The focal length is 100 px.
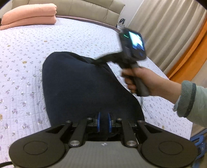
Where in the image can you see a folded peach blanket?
(30, 15)

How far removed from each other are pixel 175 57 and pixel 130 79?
1491mm

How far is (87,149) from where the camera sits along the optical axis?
2.12 inches

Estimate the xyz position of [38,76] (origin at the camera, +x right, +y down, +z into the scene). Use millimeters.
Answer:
(-217, -46, 269)

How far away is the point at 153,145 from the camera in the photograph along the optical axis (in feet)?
0.172

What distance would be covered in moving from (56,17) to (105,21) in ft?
2.869

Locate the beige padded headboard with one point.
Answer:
(90,7)

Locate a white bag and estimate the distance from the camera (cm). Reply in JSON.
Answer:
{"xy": [121, 24], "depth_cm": 183.5}

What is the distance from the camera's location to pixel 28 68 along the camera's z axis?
0.267m

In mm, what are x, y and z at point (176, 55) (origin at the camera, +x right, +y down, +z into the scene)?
(1182, -566, 1166)

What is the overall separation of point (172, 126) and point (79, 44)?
717mm

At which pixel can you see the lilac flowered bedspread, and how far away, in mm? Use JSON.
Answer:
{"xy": [77, 36], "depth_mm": 628}

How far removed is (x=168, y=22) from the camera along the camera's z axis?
3.619 feet

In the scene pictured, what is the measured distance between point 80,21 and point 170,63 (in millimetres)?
1550

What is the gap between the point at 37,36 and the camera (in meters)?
0.426

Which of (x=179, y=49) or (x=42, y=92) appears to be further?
(x=179, y=49)

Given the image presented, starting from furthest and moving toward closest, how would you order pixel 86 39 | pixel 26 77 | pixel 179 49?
pixel 179 49
pixel 86 39
pixel 26 77

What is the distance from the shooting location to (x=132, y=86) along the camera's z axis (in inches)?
11.32

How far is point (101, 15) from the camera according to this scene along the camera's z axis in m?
1.278

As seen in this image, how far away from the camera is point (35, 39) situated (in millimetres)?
397

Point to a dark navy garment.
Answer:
(77, 84)

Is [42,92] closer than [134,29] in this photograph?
Yes
